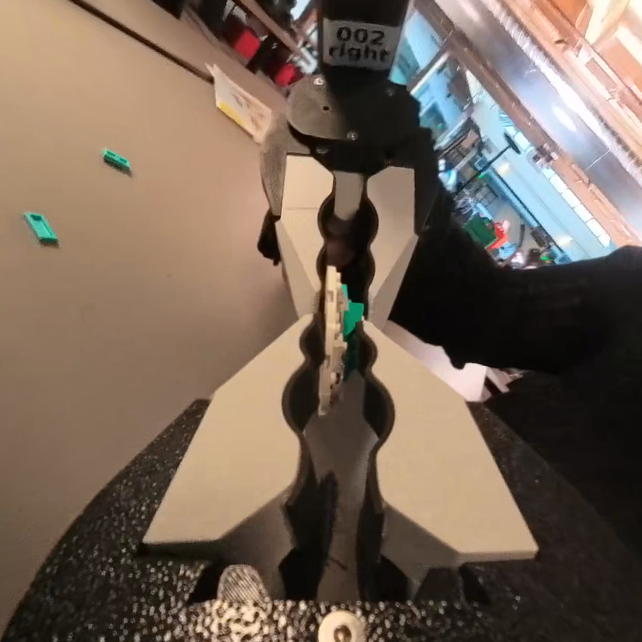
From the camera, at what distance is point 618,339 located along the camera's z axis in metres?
0.288

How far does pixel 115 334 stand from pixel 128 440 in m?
0.055

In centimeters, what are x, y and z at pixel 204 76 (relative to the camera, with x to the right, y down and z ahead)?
(-16.1, -33.4, 60.3)

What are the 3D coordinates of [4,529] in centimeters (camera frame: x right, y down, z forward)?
(-9.2, 6.2, 11.3)

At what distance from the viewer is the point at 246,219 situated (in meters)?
0.383

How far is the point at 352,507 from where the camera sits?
0.720 feet

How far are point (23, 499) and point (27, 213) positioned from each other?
138 millimetres

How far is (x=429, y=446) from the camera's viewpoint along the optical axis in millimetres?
79

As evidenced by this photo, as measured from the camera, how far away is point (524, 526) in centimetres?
6.2

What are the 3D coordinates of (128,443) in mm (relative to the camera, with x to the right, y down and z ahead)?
(-77, 51, 156)

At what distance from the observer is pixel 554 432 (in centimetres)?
25.4

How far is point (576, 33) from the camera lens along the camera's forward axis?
196.73 inches

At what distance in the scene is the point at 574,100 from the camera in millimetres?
5100

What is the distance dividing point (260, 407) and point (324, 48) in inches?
8.30

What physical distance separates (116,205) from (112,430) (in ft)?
0.512

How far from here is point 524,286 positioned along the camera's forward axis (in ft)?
1.253
